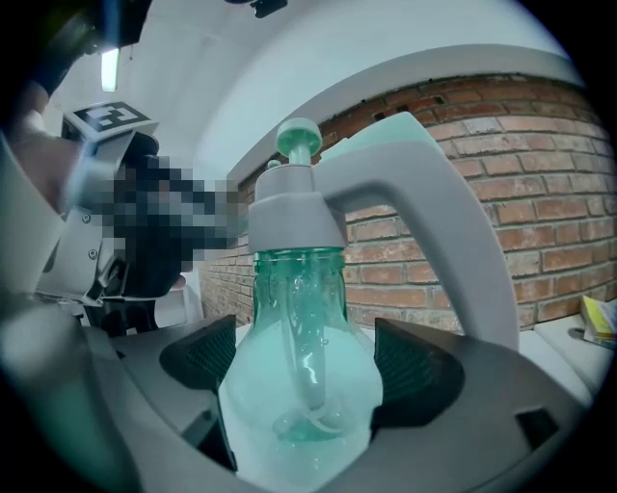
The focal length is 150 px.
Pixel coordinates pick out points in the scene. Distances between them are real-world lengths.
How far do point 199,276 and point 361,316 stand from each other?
2.117m

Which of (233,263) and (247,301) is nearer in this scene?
(247,301)

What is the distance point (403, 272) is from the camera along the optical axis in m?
0.315

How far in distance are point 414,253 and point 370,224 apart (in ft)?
0.435

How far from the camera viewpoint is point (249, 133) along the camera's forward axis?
53.6cm

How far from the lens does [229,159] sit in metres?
0.664

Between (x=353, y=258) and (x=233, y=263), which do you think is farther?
(x=233, y=263)

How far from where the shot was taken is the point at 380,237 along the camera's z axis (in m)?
0.352

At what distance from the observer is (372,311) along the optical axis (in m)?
0.360

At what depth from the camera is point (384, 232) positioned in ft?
1.137

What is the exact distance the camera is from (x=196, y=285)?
5.676 ft

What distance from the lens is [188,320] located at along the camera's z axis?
1399 millimetres

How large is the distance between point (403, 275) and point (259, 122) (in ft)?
2.484

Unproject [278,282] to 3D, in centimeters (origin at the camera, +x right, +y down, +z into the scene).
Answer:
(-1.3, 1.6, 7.2)

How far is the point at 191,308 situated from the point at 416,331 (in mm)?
2413

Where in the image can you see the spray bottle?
(289,289)

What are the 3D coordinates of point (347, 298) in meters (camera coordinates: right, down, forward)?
(0.127, 0.141, 0.410)
